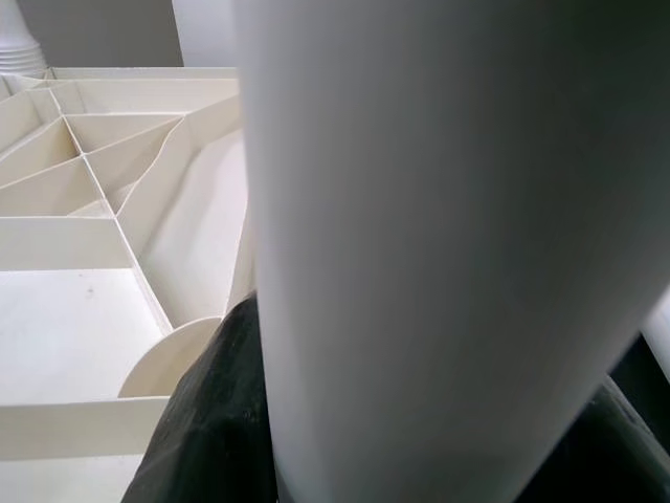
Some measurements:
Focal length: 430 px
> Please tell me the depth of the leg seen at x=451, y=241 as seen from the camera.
Somewhere near 4.7 centimetres.
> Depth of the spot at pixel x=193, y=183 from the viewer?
Roughly 34.0 centimetres.
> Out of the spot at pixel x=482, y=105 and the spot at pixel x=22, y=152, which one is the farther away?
The spot at pixel x=22, y=152 lies farther out.
